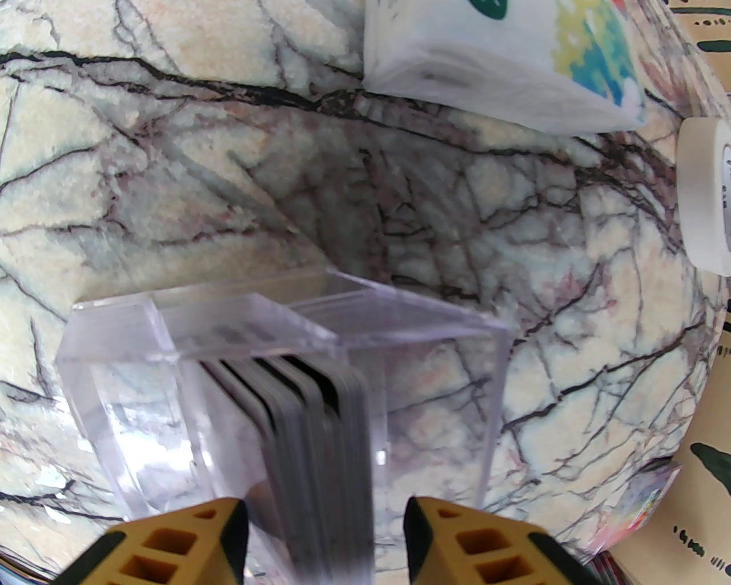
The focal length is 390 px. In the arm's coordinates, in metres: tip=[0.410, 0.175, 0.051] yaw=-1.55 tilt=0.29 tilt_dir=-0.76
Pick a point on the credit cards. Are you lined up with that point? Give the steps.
Credit cards: at (320, 444)
Where the gripper would land: (339, 485)
Gap right in the picture ≈ -0.006 m
Gap up in the picture ≈ 0.027 m
Picture right, in the arm's axes = (cos(yaw), sin(yaw)) = (cos(-1.55), sin(-1.55)) = (0.021, -1.000)
Picture up, in the arm's axes = (-sin(yaw), cos(yaw)) = (1.000, 0.021)
Move = gap right × picture right + gap up × picture up = -0.006 × (0.021, -1.000) + 0.027 × (1.000, 0.021) = (0.027, 0.007) m
Target = tip + move = (0.410, 0.175) + (0.027, 0.007) = (0.437, 0.182) m
Distance to move = √(0.027² + 0.007²) = 0.028 m
Lined up (within 0.02 m)? 0.028 ≥ 0.02, so no
